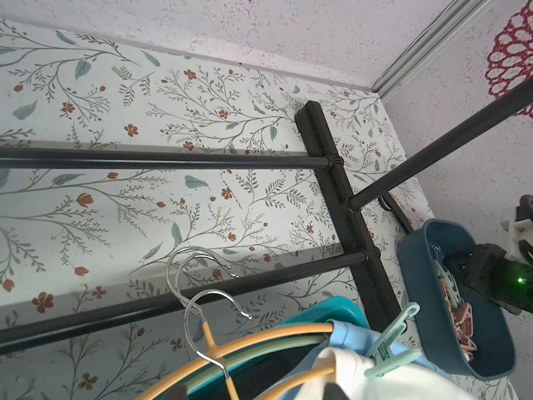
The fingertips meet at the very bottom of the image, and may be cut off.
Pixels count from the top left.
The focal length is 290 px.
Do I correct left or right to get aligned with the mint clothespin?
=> The answer is right.
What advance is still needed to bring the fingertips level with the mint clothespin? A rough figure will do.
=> Estimated 11 centimetres.
